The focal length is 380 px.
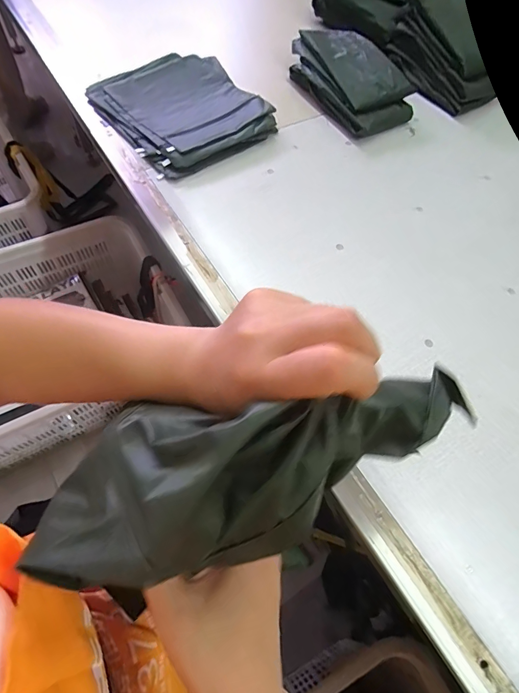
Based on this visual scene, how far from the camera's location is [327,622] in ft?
3.609

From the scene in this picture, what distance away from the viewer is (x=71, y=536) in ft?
0.558

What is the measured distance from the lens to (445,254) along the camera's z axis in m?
0.738

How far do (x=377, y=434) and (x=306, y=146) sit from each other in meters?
0.817

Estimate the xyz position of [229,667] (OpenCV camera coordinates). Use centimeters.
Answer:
(-1.5, 16.6, 19.7)

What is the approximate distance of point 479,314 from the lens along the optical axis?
0.689 meters

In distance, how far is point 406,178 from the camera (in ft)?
2.780

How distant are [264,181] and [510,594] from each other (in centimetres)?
78.3

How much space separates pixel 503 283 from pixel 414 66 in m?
0.676

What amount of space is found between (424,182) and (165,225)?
0.577 meters

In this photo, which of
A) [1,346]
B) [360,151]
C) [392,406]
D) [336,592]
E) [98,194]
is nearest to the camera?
[392,406]

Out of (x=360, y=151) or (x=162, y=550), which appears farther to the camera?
(x=360, y=151)

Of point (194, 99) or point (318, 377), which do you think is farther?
point (194, 99)

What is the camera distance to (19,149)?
1367 mm

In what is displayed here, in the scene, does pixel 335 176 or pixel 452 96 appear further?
pixel 452 96

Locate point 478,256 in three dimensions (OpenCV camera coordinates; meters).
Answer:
(0.431, -0.176, 0.747)

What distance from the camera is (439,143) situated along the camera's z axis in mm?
924

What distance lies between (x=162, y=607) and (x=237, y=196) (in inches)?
28.12

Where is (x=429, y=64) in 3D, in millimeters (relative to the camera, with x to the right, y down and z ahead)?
(428, -710, 955)

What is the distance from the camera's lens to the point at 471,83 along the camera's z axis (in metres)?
0.936

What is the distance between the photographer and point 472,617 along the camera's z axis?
463mm

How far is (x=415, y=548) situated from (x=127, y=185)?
79.8 cm

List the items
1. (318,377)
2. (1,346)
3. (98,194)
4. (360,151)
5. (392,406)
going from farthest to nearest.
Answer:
(98,194) → (360,151) → (1,346) → (392,406) → (318,377)
